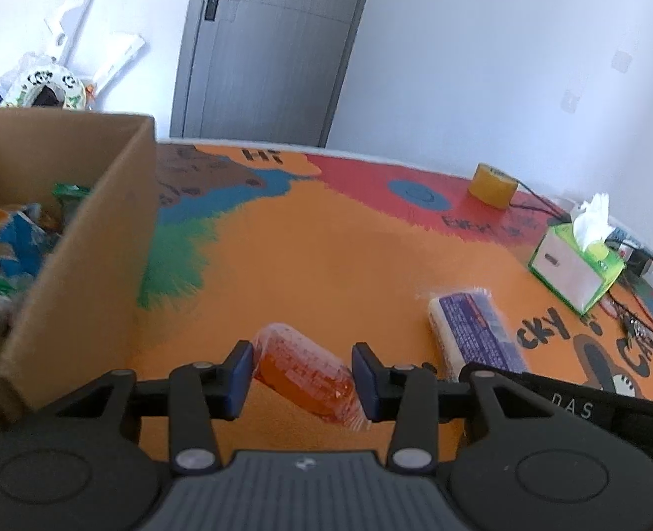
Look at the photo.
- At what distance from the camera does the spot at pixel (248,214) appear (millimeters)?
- 332 millimetres
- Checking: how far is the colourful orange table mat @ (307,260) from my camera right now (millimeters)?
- 298 millimetres
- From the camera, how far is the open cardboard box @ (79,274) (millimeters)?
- 100 millimetres
